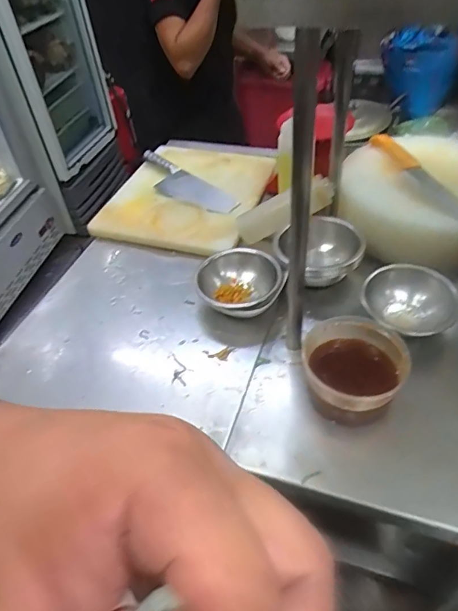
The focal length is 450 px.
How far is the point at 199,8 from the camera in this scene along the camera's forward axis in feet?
3.41

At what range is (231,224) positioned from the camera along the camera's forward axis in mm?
937

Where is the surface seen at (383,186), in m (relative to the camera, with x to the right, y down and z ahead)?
(0.301, -0.232, 0.869)

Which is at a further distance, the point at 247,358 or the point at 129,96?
the point at 129,96

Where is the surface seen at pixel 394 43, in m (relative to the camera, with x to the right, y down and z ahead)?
(0.576, -0.909, 1.552)

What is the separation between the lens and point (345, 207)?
89.2cm

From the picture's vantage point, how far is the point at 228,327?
0.80 meters

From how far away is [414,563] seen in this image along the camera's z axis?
831mm

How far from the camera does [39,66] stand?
1.66 metres

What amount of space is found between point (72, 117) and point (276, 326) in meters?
1.46

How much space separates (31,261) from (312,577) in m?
1.89

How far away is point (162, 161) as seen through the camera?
1.13 meters

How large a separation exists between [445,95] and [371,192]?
3.797ft

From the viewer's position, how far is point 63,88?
1.66 m

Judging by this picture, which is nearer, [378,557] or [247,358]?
[247,358]

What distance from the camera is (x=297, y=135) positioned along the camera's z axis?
0.48 metres

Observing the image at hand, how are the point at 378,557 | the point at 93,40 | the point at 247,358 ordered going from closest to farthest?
1. the point at 247,358
2. the point at 378,557
3. the point at 93,40

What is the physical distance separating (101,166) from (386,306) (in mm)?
1675

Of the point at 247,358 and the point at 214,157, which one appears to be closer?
the point at 247,358

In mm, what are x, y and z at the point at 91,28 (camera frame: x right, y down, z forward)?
(-531, -1072, 1726)

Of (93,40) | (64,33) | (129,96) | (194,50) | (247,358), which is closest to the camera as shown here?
(247,358)

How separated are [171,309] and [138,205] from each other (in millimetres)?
333

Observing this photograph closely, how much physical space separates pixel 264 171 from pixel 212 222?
24.4 cm
